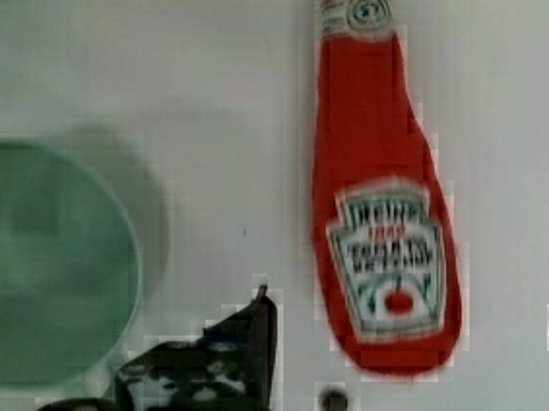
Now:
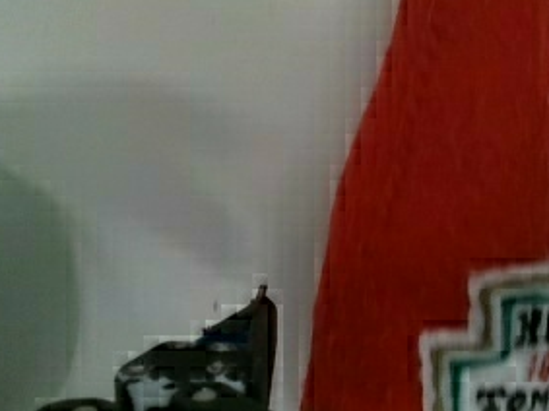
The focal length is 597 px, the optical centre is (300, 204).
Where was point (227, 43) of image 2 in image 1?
[265, 152]
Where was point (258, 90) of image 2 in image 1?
[283, 175]
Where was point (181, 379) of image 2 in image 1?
on the gripper
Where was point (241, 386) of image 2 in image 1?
on the gripper
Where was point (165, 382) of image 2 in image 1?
on the gripper
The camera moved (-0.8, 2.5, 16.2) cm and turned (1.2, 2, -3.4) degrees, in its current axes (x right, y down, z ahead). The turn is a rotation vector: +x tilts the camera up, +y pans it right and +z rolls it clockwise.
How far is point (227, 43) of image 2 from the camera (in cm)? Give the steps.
In image 1: (265, 152)
Lens distortion: small
Without the rotation = (265, 152) rotated by (-1.2, -2, 3.4) degrees = (247, 162)
Parallax in y = 162 − 43 = 119 px
Pixels from centre = 162 − 204 = -42 px
Depth = (focal length × move down − pixels from centre × move ahead) / parallax = (597 × 2.5 − (-42) × 16.2) / 119 = (1492.5 − (-680.4)) / 119 = 2172.9 / 119 = 18.3 cm
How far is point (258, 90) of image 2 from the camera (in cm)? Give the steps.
In image 1: (283, 175)
Lens distortion: small
Without the rotation = (283, 175) rotated by (-1.2, -2, 3.4) degrees = (264, 186)
Parallax in y = 186 − 90 = 96 px
Pixels from centre = 186 − 204 = -18 px
Depth = (focal length × move down − pixels from centre × move ahead) / parallax = (597 × 2.5 − (-18) × 16.2) / 96 = (1492.5 − (-291.6)) / 96 = 1784.1 / 96 = 18.6 cm
